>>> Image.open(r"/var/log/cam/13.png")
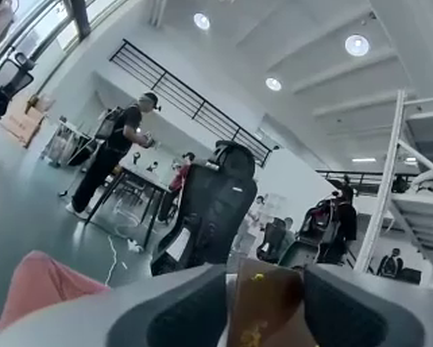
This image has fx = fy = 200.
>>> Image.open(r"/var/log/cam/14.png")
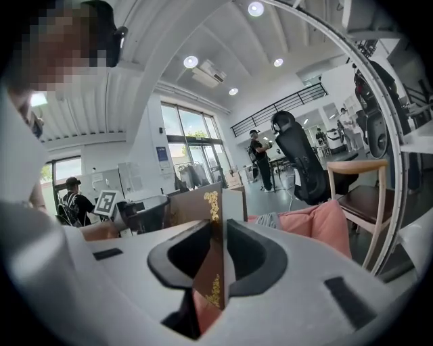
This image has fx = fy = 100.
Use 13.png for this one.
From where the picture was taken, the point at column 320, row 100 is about 6.6 metres away.
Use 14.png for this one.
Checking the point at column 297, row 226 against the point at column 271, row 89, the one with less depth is the point at column 297, row 226.
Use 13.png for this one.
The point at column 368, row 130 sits 6.2 metres from the camera.
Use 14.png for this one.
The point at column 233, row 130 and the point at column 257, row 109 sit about 2.1 metres from each other.
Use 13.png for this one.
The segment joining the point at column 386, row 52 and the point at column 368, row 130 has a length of 3.4 metres.
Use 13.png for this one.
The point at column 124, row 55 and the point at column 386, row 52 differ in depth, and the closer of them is the point at column 386, row 52.
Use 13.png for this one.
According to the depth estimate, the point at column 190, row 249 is 1.0 metres from the camera.
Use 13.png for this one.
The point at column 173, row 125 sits 6.3 metres from the camera.
